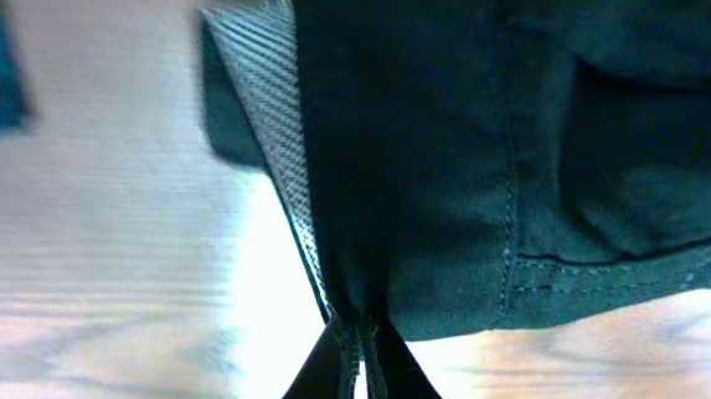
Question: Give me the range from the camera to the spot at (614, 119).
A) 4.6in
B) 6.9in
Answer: B) 6.9in

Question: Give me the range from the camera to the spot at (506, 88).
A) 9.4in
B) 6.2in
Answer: B) 6.2in

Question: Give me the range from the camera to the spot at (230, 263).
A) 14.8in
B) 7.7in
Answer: B) 7.7in

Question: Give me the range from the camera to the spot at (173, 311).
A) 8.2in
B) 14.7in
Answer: A) 8.2in

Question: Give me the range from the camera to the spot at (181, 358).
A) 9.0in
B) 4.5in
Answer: A) 9.0in

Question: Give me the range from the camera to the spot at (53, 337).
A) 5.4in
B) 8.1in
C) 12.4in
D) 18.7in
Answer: B) 8.1in

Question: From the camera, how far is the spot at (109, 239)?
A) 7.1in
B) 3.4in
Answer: A) 7.1in

